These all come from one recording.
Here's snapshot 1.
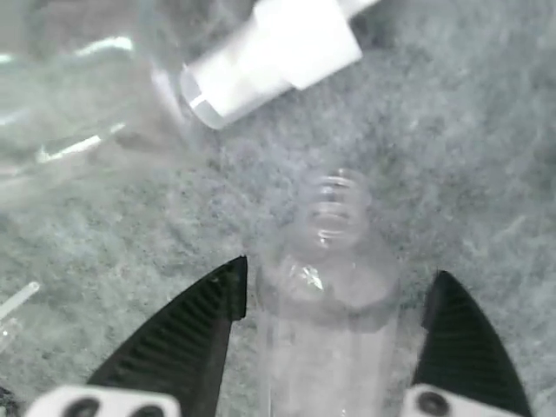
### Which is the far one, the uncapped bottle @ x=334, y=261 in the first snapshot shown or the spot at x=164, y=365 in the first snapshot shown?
the uncapped bottle @ x=334, y=261 in the first snapshot shown

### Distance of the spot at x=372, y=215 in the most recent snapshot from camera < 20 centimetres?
yes

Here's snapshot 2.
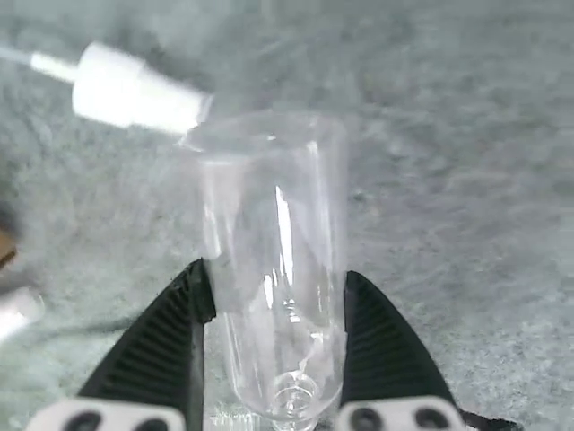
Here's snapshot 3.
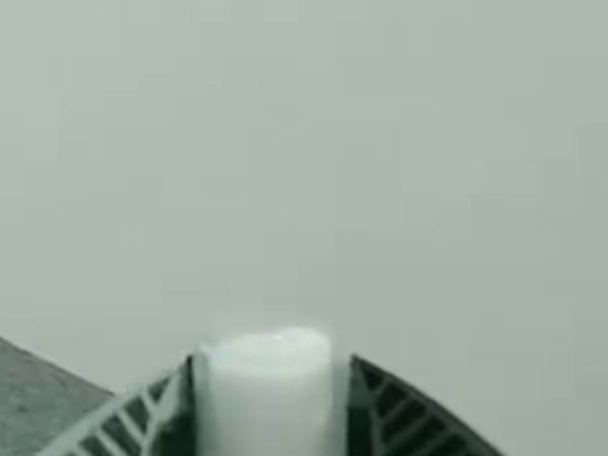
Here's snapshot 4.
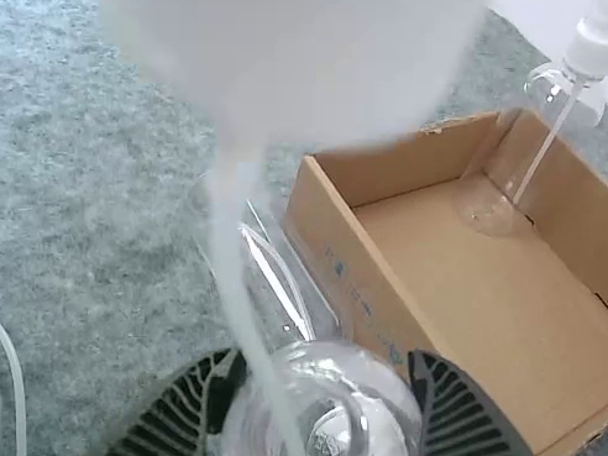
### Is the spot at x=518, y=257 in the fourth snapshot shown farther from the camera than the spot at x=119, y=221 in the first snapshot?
yes

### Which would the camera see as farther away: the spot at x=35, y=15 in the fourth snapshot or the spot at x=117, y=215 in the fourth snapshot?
the spot at x=35, y=15 in the fourth snapshot

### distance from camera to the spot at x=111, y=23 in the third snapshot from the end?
14.2 centimetres

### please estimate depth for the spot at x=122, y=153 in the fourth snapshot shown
29.9 centimetres

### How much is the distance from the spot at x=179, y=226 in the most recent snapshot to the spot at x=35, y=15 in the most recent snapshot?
17.7 centimetres

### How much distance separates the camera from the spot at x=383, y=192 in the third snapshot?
51.9 centimetres

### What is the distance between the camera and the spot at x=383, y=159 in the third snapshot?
51.5 centimetres

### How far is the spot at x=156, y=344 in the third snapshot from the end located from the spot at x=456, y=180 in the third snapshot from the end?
13.0 centimetres

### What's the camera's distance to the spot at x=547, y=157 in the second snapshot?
16.3 centimetres

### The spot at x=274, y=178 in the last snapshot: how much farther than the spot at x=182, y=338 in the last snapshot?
7.0 centimetres

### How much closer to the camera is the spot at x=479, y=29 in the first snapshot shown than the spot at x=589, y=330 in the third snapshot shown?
43.1 centimetres

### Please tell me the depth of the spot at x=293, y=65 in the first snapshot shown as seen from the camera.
9.7 centimetres

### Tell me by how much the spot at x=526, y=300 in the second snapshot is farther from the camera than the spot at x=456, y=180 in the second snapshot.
2.7 centimetres

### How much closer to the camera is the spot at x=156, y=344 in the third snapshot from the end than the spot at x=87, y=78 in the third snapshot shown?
41.8 centimetres

